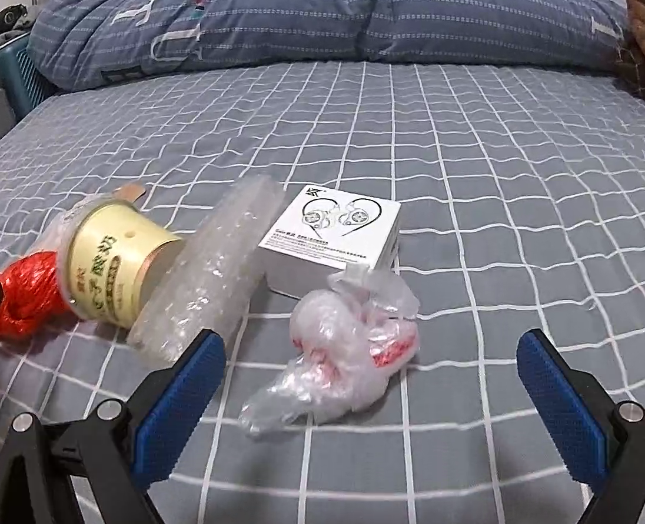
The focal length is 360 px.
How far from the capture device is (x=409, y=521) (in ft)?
0.427

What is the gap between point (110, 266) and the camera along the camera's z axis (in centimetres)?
18.4

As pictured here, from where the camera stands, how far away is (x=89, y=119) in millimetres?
608

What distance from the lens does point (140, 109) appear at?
0.581m

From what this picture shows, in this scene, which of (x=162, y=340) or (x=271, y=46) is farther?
(x=271, y=46)

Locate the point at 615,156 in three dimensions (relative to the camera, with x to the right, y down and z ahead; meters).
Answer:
(0.349, -0.123, 0.318)

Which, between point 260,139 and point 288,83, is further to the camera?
point 288,83

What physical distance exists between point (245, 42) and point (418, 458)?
0.744m

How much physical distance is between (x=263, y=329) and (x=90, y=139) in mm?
541

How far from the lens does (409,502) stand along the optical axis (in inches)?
5.41

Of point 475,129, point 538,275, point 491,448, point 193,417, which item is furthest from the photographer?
point 475,129

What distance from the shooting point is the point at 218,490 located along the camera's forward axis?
14.8cm

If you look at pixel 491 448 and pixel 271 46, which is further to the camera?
pixel 271 46

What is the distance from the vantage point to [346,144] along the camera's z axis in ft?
1.262

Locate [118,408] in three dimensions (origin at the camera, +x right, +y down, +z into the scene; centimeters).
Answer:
(-5.0, 3.5, 7.2)

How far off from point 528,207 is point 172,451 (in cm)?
30.4

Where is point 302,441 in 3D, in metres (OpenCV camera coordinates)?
(-0.013, 0.090, 0.167)

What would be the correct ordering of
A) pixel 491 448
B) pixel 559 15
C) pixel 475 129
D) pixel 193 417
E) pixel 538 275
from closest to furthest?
pixel 193 417
pixel 491 448
pixel 538 275
pixel 475 129
pixel 559 15

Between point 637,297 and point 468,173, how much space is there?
194mm

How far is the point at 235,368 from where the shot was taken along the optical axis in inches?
8.01

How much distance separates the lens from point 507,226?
0.259 meters

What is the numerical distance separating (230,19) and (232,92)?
0.619 ft

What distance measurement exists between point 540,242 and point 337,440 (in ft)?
0.679
